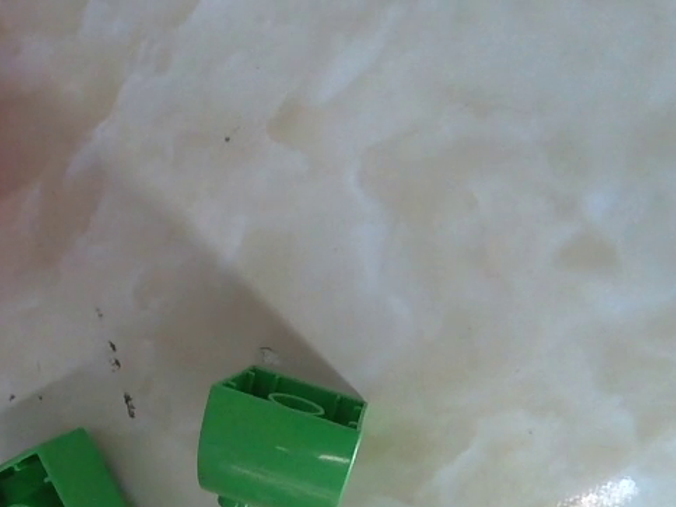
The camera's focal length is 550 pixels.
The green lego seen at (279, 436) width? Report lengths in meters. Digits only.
0.031
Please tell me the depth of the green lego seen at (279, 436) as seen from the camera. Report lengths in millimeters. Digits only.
110
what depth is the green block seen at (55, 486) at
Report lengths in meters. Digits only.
0.122
